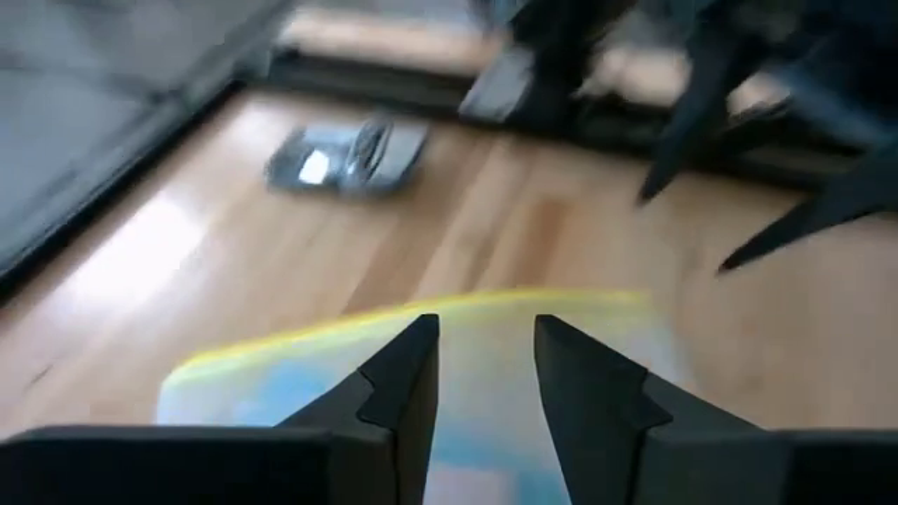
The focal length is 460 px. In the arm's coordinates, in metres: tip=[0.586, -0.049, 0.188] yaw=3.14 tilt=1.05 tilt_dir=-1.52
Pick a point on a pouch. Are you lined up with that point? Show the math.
Pouch: at (281, 393)
Where the gripper would land, going straight down: (503, 504)
Error right in the picture ≈ -0.143 m
Error up in the picture ≈ 0.069 m
Picture right, in the arm's axes = (cos(yaw), sin(yaw)) = (cos(3.14), sin(3.14)) = (-1.000, 0.002)
Picture up, in the arm's axes = (-sin(yaw), cos(yaw)) = (-0.002, -1.000)
Move = error right × picture right + error up × picture up = -0.143 × (-1.000, 0.002) + 0.069 × (-0.002, -1.000) = (0.143, -0.069) m
Target = tip + move = (0.586, -0.049) + (0.143, -0.069) = (0.729, -0.118) m
Distance to move = √(0.143² + (-0.069)²) = 0.159 m
Lined up (within 0.02 m)? 0.159 ≥ 0.02, so no
